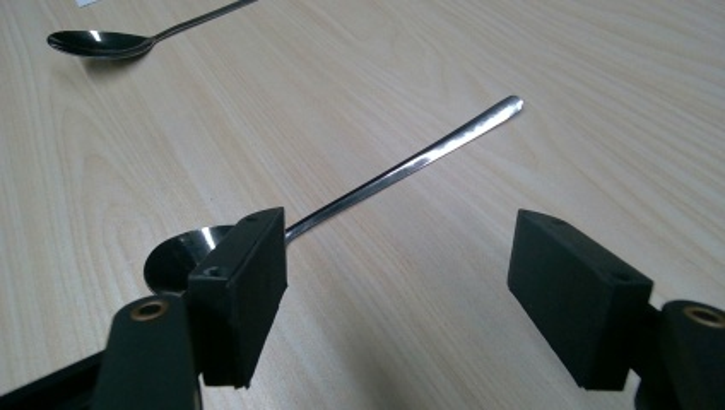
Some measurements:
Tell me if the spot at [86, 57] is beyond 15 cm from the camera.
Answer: yep
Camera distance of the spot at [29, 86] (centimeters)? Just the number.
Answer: 22.3
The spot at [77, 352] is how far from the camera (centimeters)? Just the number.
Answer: 14.1
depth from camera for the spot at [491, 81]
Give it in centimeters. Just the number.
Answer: 20.0
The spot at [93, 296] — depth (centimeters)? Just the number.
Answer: 15.3
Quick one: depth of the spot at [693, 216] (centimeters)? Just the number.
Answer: 15.3
